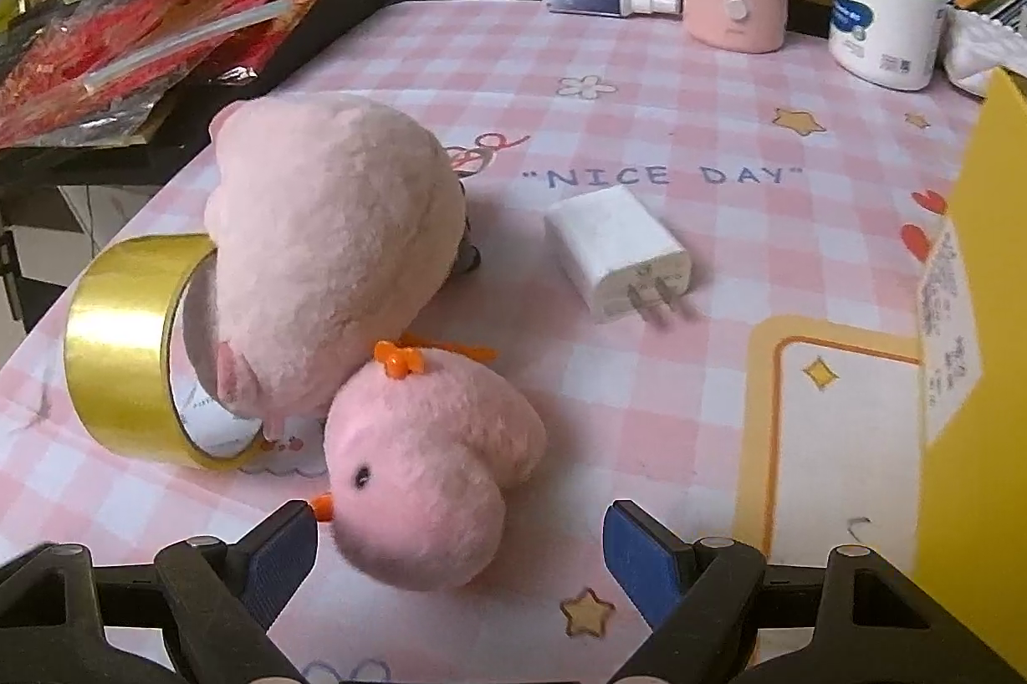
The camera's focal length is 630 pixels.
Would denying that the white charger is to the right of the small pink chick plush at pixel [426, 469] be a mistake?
Yes.
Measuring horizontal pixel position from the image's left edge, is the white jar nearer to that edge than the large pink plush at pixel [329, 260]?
No.
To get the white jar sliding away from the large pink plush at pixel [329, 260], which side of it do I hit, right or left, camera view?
Left.
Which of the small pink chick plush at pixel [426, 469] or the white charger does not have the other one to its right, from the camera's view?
The white charger.
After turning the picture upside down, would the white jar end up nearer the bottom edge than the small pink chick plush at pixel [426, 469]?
Yes.
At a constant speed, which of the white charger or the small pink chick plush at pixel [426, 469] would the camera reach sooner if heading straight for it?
The small pink chick plush.
